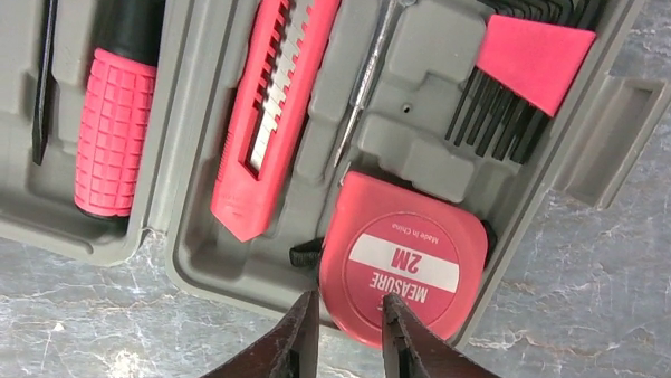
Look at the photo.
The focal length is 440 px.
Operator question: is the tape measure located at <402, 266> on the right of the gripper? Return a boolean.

true

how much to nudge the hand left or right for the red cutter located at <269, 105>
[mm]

The TCP must translate sideways to align with the red cutter located at <269, 105>, by 26 mm to the left.

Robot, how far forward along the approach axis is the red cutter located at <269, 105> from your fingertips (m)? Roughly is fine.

The fingertips would draw even with the red cutter located at <269, 105> after a forward move of 0.05 m.

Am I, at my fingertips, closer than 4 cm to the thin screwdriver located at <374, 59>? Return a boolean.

false

